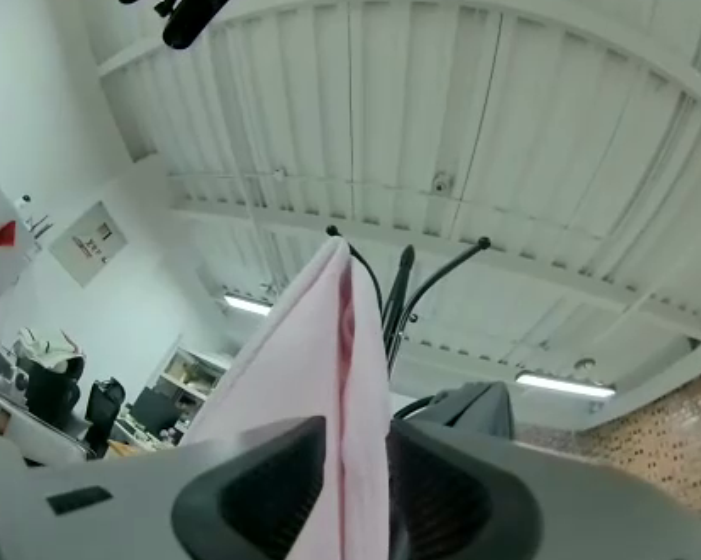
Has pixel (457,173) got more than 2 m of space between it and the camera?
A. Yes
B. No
B
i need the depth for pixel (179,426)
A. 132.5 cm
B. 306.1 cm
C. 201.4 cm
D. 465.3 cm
C
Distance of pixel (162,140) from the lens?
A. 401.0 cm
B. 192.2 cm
B
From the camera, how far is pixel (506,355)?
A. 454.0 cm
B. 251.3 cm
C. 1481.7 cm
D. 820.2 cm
B
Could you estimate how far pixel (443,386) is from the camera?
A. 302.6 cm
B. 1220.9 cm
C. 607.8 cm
A
